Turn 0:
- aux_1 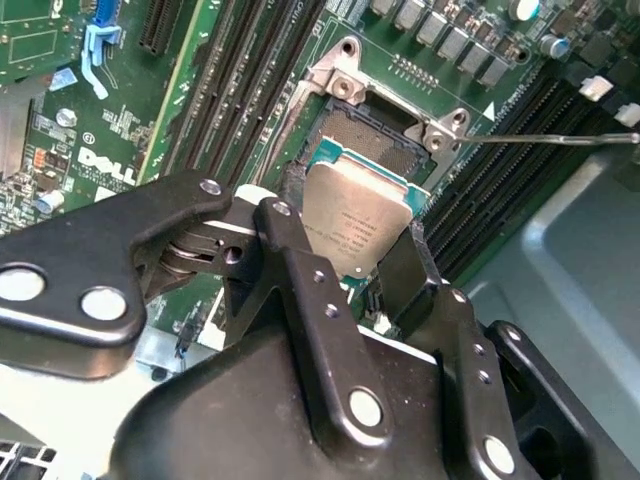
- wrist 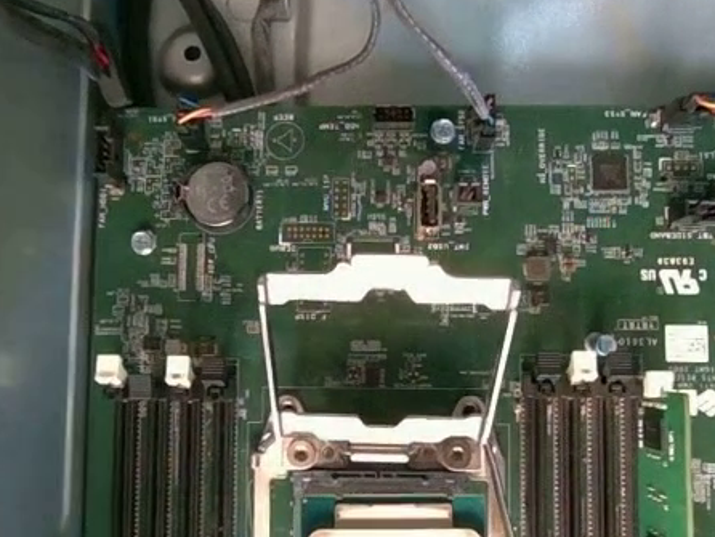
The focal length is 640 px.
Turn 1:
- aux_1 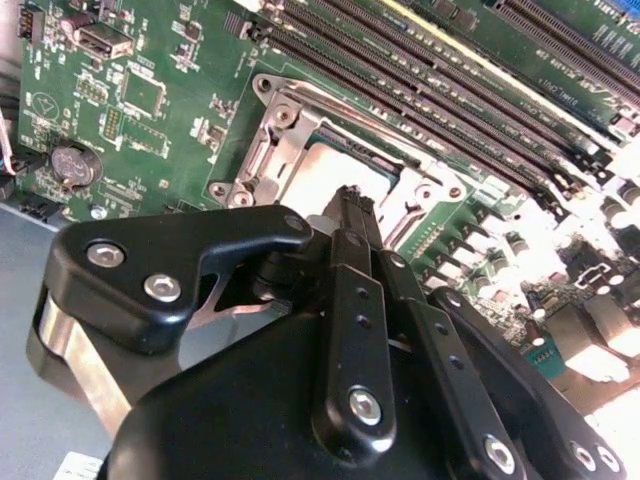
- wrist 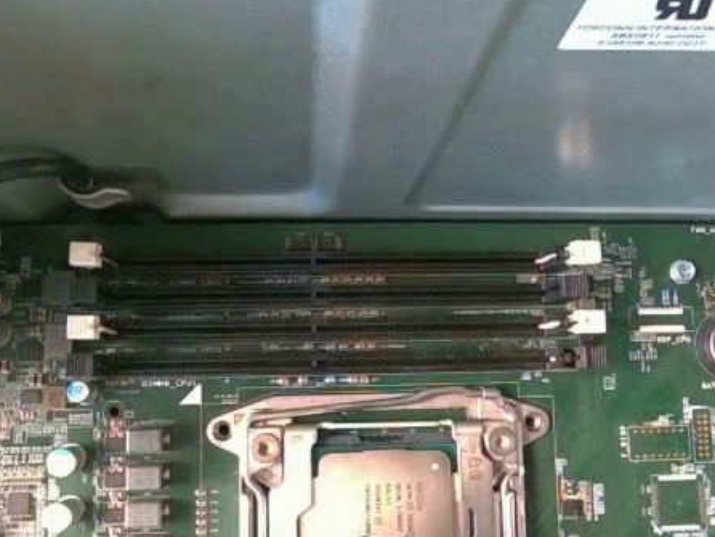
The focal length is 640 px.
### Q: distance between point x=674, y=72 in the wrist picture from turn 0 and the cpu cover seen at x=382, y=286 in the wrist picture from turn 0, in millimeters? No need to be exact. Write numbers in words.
one hundred forty-four millimetres

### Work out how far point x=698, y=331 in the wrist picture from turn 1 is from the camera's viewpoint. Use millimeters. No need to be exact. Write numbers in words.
two hundred two millimetres

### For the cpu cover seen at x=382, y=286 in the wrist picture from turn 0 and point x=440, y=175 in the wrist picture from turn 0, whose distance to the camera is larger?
point x=440, y=175 in the wrist picture from turn 0

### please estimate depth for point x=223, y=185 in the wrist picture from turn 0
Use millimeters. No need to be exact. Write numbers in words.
one hundred ninety-seven millimetres

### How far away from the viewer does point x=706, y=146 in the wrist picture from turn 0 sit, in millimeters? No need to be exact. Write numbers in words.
two hundred two millimetres

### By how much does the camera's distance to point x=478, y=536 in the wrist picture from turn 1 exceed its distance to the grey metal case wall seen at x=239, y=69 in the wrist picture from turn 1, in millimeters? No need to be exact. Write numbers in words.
fifty-eight millimetres

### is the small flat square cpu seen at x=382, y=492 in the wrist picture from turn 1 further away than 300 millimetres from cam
no

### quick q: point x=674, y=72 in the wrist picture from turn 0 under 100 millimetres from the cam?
no

